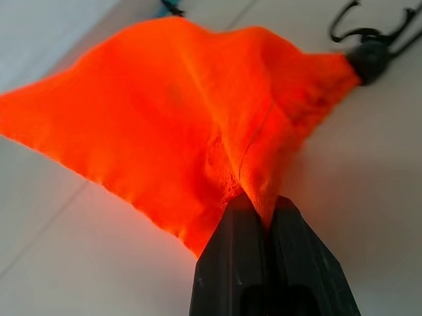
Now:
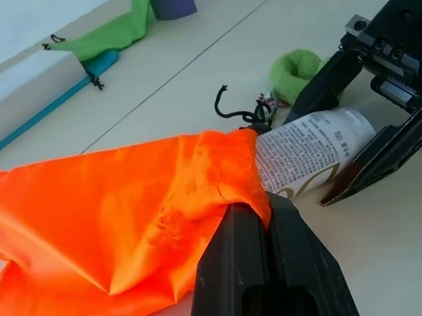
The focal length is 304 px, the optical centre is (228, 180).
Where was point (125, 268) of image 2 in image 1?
hidden
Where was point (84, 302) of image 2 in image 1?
hidden
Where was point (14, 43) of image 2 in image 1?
out of view
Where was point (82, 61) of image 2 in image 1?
out of view
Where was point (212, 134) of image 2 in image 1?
moved
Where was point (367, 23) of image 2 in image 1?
out of view
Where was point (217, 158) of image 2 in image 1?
moved
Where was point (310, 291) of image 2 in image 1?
on the gripper
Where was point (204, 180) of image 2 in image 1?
moved
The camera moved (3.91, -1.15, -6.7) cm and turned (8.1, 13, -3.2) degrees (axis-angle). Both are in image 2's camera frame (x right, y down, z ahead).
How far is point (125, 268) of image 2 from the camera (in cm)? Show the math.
In image 1: hidden, so can't triangulate
Depth ≈ 14.4 cm
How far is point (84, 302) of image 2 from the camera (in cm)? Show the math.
In image 1: hidden, so can't triangulate
Depth ≈ 15.3 cm
